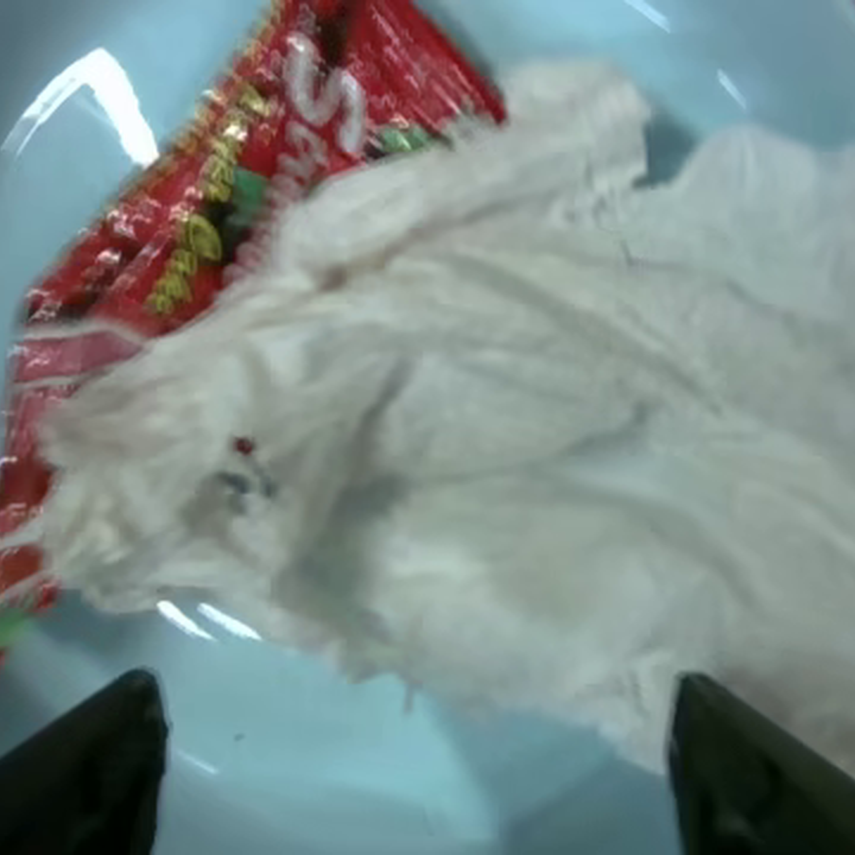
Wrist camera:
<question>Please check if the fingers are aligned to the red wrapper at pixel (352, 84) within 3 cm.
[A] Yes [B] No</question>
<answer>B</answer>
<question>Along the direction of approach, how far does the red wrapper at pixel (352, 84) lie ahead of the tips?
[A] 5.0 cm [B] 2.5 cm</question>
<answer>A</answer>
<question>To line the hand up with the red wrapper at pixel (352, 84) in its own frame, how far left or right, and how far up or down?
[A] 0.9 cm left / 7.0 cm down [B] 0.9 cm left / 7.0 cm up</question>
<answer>B</answer>
